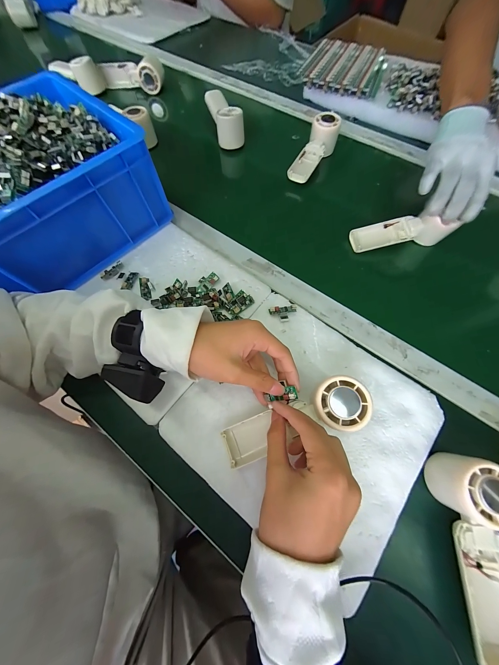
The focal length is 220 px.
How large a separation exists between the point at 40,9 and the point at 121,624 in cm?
159.6

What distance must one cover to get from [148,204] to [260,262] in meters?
0.197

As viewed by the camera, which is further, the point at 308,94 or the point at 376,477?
the point at 308,94

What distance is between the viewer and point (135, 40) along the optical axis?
668 mm

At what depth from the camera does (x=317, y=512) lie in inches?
6.48

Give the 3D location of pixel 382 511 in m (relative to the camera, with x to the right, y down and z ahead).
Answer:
(0.144, 0.194, 0.241)

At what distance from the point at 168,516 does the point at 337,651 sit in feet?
0.980

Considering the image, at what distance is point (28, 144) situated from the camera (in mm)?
257

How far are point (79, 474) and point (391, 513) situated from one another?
1.118 feet

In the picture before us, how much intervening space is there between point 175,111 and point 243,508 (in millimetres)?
896

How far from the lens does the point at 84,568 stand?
0.209 m

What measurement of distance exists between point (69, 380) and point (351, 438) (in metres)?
0.379

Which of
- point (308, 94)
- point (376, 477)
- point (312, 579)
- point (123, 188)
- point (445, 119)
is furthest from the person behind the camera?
point (308, 94)

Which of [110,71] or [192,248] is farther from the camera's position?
[110,71]

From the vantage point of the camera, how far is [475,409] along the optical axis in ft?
0.935

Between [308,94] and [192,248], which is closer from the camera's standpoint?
[192,248]

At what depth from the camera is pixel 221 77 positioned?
0.606 meters

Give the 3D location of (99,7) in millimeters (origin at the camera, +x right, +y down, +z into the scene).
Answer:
(-469, -1011, 697)

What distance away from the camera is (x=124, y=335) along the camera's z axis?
226mm

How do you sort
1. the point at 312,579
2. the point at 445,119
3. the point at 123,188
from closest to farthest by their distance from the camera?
the point at 312,579 < the point at 123,188 < the point at 445,119

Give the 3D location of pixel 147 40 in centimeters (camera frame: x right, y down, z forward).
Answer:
(-30.4, -86.7, 66.7)

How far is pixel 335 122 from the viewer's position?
0.437 m

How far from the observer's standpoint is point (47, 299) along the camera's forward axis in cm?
25.6
